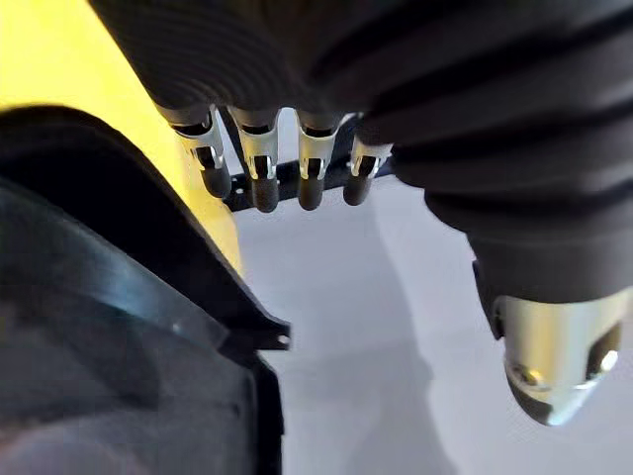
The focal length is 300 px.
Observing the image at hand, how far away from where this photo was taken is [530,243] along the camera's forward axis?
0.269ft

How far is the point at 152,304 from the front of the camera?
15.8 centimetres

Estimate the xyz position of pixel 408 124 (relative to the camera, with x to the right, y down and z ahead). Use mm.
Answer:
(19, -27, 67)

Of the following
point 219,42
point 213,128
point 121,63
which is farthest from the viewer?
point 121,63

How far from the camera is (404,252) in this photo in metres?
0.678

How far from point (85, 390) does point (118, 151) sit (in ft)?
0.295

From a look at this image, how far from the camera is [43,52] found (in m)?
0.133

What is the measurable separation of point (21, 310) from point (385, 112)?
0.121 meters

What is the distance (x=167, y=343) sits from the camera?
163 mm

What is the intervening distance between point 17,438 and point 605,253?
165 mm

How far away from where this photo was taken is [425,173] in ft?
0.278

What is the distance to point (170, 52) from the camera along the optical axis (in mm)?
63

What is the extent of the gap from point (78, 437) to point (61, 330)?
3.7cm

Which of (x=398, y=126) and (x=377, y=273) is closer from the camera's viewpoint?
(x=398, y=126)

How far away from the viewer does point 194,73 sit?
6.9 centimetres

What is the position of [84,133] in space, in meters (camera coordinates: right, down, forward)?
(-0.083, -0.039, 0.105)

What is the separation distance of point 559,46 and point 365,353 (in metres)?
0.619

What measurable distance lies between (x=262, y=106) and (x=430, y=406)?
0.645 metres

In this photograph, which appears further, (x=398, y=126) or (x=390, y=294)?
(x=390, y=294)

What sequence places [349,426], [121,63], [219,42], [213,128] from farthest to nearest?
[349,426] → [121,63] → [213,128] → [219,42]

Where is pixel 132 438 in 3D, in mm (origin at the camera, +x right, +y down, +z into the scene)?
(-78, 79, 124)

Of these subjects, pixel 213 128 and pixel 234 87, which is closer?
pixel 234 87

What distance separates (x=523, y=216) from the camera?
0.245 ft
